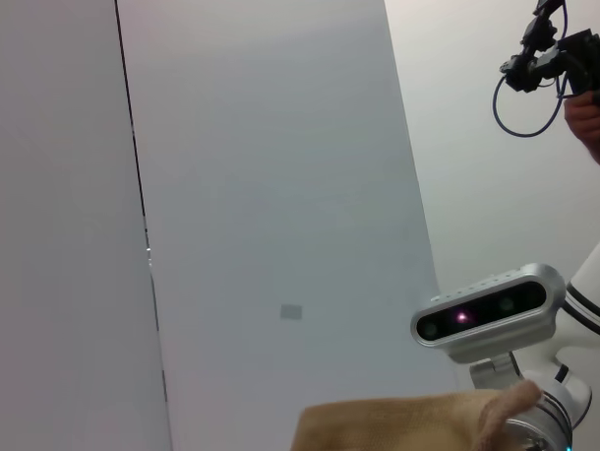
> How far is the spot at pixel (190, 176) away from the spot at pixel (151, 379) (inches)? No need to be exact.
approximately 11 in
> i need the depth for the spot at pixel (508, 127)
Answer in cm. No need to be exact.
approximately 159 cm
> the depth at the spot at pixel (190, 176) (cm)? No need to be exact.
approximately 87 cm
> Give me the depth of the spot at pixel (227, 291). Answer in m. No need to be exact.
approximately 0.83 m
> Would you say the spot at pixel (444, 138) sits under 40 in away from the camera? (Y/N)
N
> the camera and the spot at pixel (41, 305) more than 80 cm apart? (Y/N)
N
